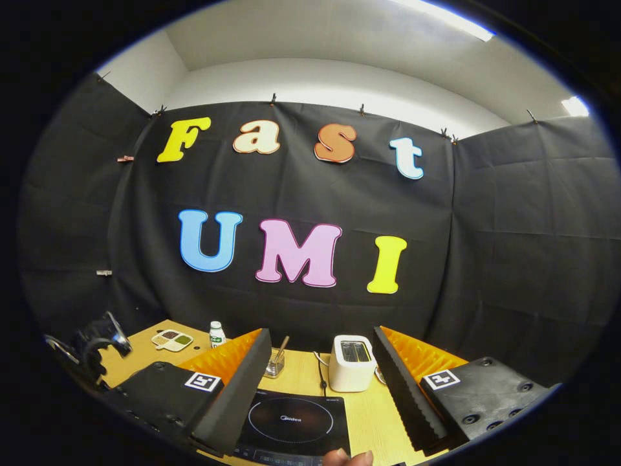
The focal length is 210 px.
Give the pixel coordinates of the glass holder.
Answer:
(275, 363)

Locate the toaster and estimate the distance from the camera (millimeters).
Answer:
[351, 362], 470 millimeters

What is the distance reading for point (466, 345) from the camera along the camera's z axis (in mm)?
644

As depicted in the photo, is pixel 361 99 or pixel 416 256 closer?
pixel 416 256

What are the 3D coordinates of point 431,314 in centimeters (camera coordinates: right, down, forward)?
(64.1, 49.2, 89.8)

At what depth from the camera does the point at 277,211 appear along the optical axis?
0.947m

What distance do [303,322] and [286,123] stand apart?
1.187 meters

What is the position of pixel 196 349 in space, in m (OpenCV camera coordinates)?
(-0.467, 0.523, 0.615)

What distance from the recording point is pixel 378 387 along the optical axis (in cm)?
47.7

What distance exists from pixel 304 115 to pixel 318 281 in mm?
1045

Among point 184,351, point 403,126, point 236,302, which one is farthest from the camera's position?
point 403,126

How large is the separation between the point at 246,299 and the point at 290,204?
1.794ft

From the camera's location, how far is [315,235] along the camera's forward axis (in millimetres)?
934

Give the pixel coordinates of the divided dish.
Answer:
(171, 339)

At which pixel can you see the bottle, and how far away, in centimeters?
[217, 334], 57.5 centimeters

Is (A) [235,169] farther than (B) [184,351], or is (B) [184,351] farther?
(A) [235,169]

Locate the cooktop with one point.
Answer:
(294, 421)

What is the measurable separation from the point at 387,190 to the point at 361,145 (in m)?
0.328

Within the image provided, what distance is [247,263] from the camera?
91.5cm

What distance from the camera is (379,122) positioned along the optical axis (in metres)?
1.077

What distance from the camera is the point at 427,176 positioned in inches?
39.67

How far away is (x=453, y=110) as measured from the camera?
1150 millimetres
